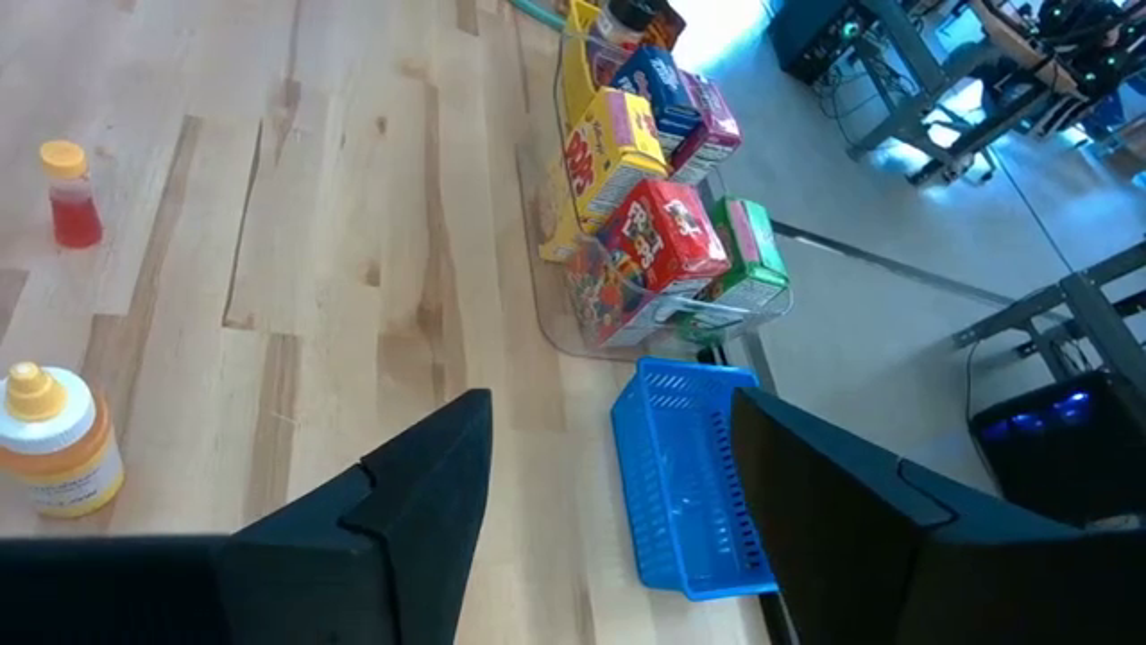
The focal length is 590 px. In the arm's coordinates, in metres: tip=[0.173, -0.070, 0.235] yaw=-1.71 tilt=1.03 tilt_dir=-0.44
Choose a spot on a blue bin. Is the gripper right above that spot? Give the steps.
Blue bin: at (690, 484)
Going straight down, the gripper lands at: (368, 608)
Error right in the picture ≈ 0.217 m
Error up in the picture ≈ 0.101 m
Picture right, in the arm's axes = (cos(yaw), sin(yaw)) = (cos(-1.71), sin(-1.71)) = (-0.139, -0.990)
Picture up, in the arm's axes = (-sin(yaw), cos(yaw)) = (0.990, -0.139)
Move = error right * picture right + error up * picture up = 0.217 * (-0.139, -0.990) + 0.101 * (0.990, -0.139) = (0.070, -0.229) m
Goal = tip + move = (0.173, -0.070) + (0.070, -0.229) = (0.243, -0.299) m
Length of the move = sqrt(0.070^2 + (-0.229)^2) = 0.239 m
Lined up (within 0.02 m)? 0.239 >= 0.02, so no
